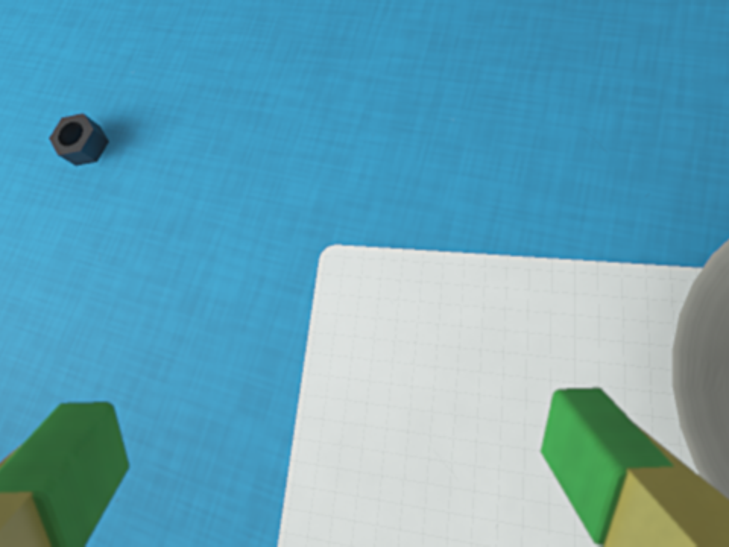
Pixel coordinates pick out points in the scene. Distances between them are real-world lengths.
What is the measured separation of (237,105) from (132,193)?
8.0 cm

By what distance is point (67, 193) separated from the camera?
252 millimetres

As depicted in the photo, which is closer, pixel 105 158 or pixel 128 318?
pixel 128 318

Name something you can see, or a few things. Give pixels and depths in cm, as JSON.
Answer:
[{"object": "nut", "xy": [72, 132], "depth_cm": 25.5}]

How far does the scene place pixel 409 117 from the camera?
22.9 cm

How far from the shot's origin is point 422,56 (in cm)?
23.7

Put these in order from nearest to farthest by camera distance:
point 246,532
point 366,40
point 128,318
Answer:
point 246,532, point 128,318, point 366,40

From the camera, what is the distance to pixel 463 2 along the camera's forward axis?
0.242m

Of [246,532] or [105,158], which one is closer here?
[246,532]

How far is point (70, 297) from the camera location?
23.4cm

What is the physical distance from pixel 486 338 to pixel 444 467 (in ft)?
0.195

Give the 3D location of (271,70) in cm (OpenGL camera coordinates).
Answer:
(-5.6, 12.1, -25.1)

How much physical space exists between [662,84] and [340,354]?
0.681 ft

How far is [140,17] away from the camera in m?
0.279

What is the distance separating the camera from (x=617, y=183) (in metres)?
0.203

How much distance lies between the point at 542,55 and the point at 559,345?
15.3 cm

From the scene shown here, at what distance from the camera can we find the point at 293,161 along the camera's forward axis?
0.765ft

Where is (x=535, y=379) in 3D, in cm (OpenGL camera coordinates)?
(7.5, -4.6, -18.6)
